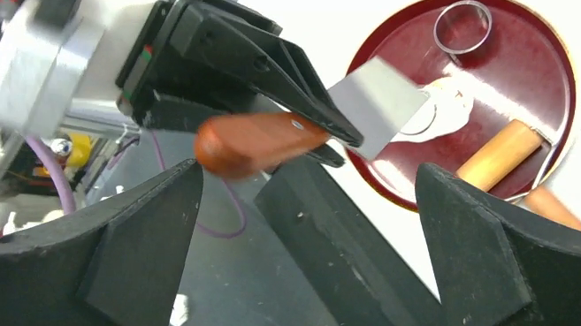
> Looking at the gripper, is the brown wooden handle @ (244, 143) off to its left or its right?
left
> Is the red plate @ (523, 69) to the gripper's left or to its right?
right
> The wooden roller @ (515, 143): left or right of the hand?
right
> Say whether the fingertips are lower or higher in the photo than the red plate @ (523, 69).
lower
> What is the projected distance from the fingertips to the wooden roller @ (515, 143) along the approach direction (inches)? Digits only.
6.8
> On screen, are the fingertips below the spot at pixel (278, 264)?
no
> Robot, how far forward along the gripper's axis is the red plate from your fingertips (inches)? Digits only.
10.6
